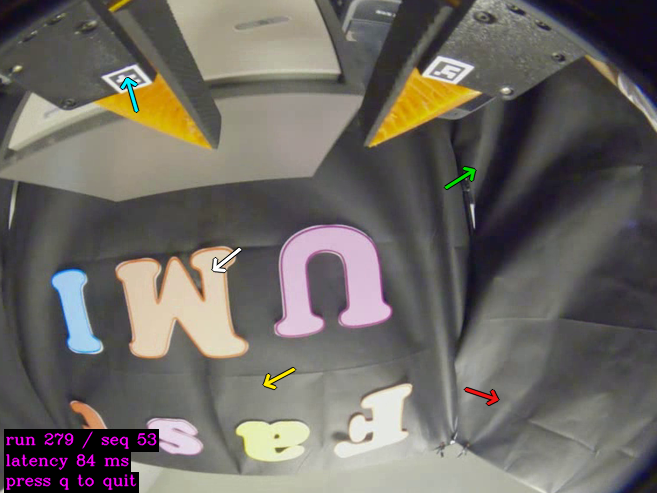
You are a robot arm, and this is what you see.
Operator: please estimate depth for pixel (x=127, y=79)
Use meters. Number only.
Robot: 0.058
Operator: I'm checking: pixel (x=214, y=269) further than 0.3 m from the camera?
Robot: Yes.
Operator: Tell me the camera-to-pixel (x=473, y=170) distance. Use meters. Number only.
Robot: 0.692
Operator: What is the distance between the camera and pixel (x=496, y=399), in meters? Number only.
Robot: 0.637
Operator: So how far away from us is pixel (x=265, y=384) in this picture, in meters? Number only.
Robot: 0.647
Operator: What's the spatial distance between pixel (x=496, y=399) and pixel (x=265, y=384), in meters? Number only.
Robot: 0.703
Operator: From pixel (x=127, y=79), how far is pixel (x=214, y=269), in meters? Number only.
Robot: 0.603
